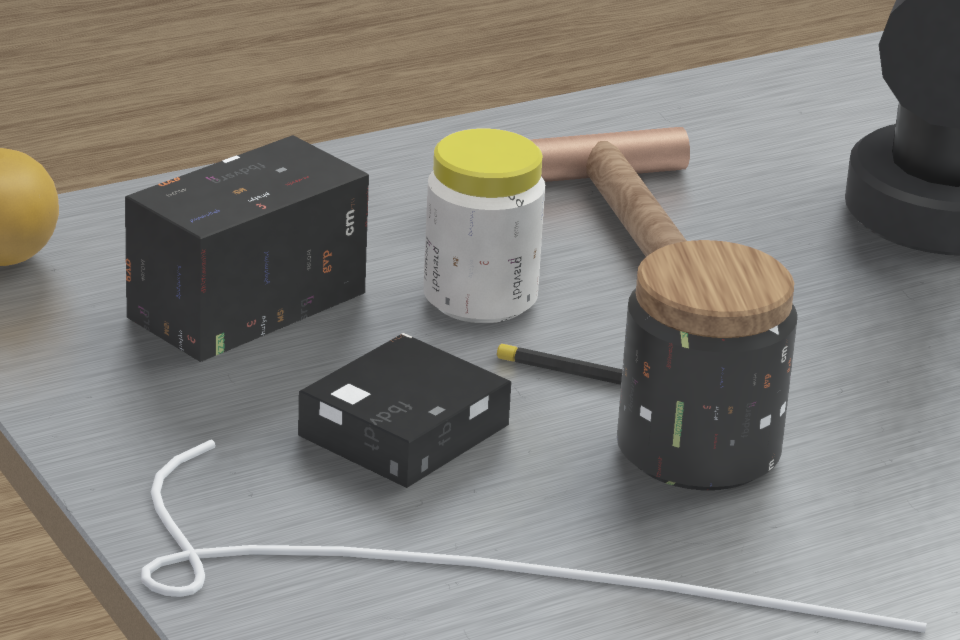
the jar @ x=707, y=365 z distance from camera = 4.6 feet
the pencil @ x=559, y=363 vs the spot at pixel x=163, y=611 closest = The spot at pixel x=163, y=611
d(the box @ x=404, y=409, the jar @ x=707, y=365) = 0.5 feet
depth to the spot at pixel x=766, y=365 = 4.7 feet
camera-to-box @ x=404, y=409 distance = 4.8 feet
